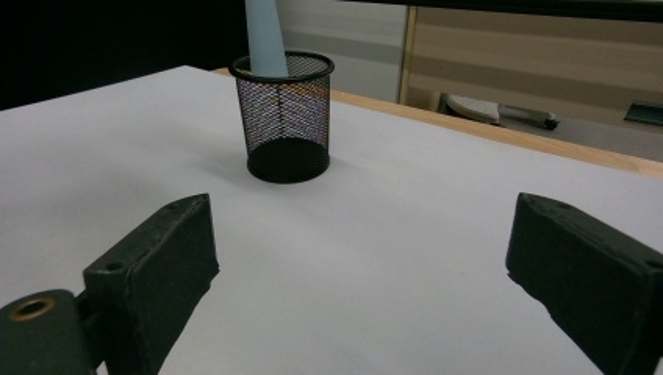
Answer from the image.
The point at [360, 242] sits 0.250 metres from the camera.
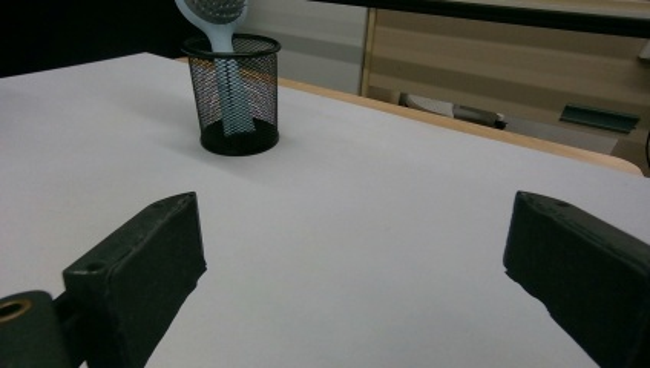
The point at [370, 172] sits 0.318 metres from the camera.
